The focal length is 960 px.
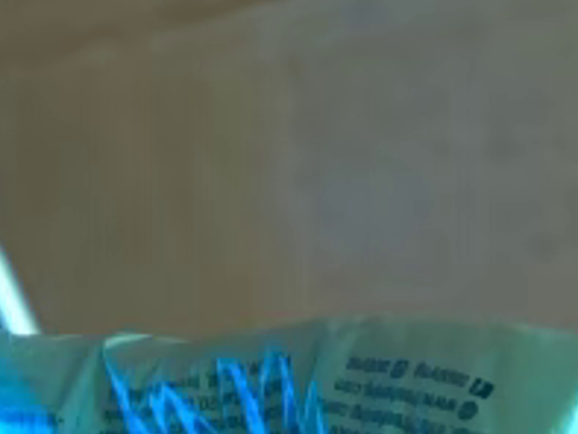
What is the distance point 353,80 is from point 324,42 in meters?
0.01

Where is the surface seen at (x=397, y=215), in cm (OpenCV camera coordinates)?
(2.8, 0.0, 24.2)

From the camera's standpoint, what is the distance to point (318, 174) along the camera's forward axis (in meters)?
0.24

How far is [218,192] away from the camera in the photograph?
0.822 feet

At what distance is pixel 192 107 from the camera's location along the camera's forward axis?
0.25 meters

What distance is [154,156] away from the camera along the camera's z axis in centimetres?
25.2

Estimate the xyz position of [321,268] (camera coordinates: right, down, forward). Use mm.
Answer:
(9, 13, 249)

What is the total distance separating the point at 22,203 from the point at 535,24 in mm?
141

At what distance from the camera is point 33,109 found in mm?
256

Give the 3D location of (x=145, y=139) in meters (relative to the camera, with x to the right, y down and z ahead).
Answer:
(-0.035, -0.020, 0.251)

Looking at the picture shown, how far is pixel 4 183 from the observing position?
26.2 centimetres

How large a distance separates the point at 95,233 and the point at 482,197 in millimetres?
102

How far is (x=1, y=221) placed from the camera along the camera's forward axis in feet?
0.87

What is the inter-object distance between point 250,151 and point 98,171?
0.04m

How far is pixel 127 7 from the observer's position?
0.801 feet

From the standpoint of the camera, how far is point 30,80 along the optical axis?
0.834ft
